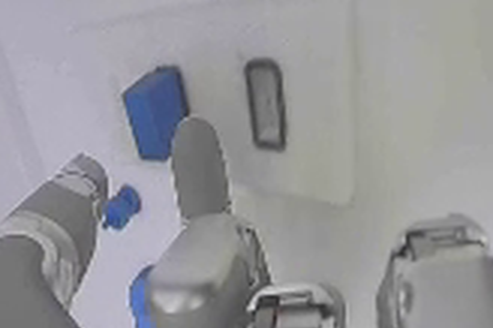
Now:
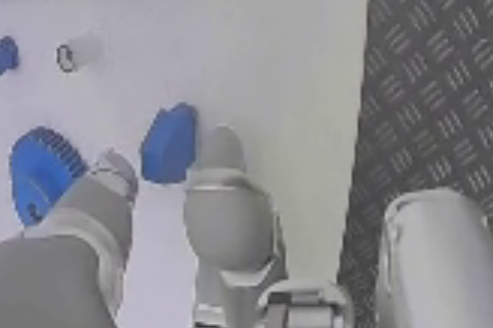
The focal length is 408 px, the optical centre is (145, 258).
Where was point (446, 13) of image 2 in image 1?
out of view
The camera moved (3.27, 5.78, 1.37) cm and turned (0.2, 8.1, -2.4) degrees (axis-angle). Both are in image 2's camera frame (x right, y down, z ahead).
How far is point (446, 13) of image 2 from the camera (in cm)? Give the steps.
Same point in image 1: out of view, so can't triangulate
Depth by eye ~ 8.2 cm
